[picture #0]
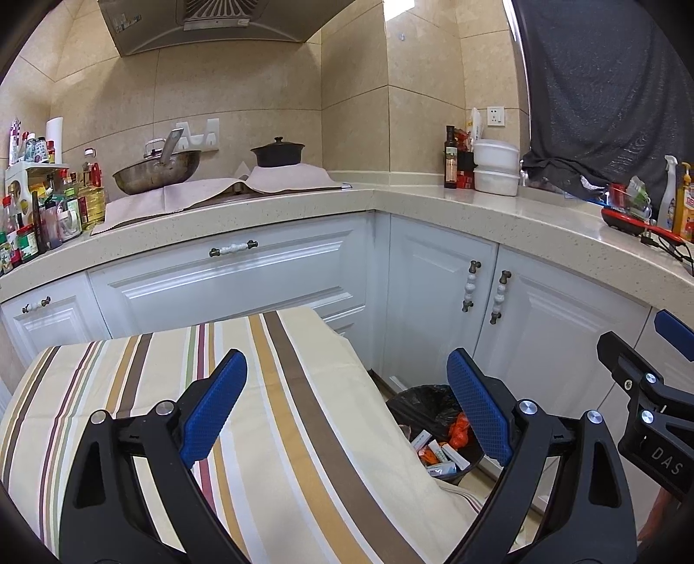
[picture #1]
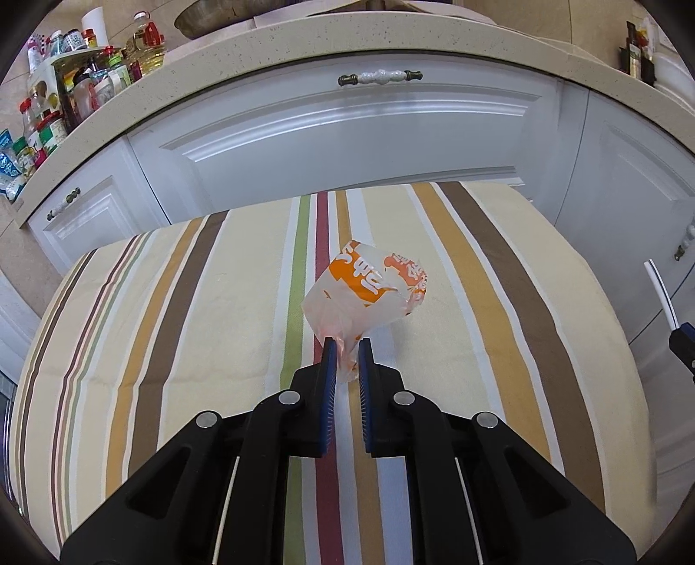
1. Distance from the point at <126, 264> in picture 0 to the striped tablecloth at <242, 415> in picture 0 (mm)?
452 mm
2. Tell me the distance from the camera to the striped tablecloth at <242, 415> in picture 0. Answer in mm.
299 mm
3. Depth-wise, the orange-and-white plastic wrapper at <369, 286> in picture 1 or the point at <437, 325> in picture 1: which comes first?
the orange-and-white plastic wrapper at <369, 286> in picture 1
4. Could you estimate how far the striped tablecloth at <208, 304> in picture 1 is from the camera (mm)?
207 mm
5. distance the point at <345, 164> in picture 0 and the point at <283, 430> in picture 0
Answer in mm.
1026 mm
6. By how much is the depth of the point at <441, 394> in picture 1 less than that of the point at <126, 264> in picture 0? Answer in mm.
317 mm
